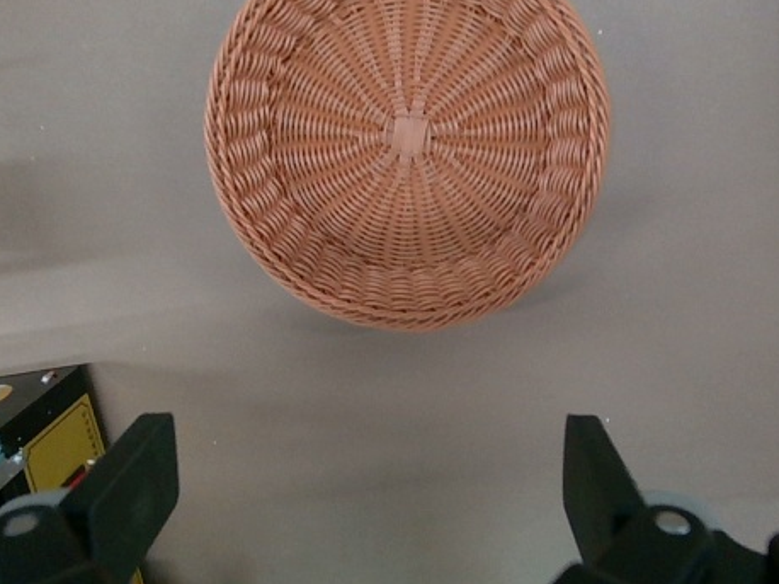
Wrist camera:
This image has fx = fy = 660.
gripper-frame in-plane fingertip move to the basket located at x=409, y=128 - right by 2 mm, then up by 58 mm
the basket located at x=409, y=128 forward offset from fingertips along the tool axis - 369 mm
